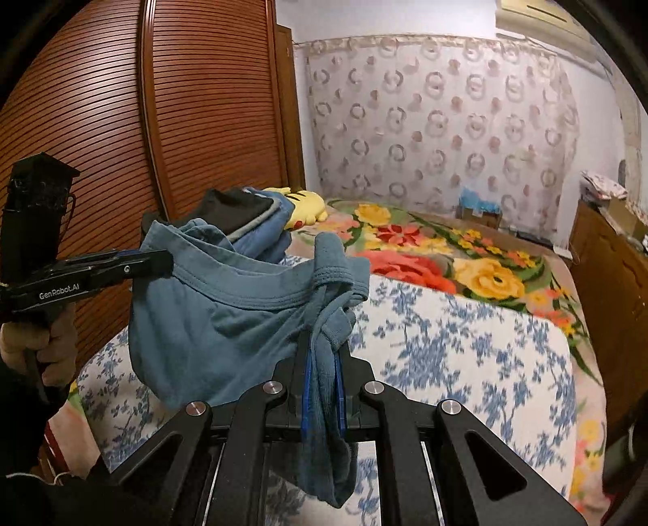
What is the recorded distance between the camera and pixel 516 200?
1457 mm

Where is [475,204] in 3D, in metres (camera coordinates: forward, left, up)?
(1.593, -1.143, 0.560)

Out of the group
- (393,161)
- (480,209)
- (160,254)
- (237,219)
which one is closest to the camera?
(160,254)

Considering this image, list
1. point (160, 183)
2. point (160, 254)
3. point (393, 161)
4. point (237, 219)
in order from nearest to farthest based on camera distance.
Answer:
1. point (160, 254)
2. point (237, 219)
3. point (160, 183)
4. point (393, 161)

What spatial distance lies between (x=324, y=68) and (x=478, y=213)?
5.820 ft

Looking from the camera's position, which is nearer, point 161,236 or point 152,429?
point 161,236

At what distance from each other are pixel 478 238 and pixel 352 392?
132.0cm

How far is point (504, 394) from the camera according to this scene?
220 millimetres

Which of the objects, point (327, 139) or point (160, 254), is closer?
point (160, 254)

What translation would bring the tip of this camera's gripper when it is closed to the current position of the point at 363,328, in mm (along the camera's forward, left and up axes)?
(210, -54, -32)

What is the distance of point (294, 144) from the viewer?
4.319 feet

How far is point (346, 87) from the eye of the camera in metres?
1.674

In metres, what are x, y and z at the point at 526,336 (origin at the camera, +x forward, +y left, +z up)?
(0.279, -0.304, -0.087)

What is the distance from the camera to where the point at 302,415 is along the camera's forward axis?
69 mm

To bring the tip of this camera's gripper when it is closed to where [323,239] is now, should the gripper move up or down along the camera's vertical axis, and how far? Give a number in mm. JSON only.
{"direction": "up", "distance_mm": 60}

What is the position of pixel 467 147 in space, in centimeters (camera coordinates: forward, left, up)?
(149.6, -109.1, 99.4)

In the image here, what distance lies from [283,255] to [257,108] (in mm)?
974

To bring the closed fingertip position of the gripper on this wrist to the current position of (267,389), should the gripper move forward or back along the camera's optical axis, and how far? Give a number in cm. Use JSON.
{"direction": "back", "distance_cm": 5.3}

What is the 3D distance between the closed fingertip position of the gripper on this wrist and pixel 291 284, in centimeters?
5.3

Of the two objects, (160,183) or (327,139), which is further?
(327,139)

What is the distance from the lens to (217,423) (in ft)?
0.206

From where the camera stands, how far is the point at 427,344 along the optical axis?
11.95 inches

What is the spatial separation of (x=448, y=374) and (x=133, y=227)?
39.59 inches

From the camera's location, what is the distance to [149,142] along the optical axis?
2.119 ft

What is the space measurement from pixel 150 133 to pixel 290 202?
68.5cm

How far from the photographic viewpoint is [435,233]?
1168 millimetres

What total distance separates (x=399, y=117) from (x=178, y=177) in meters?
1.679
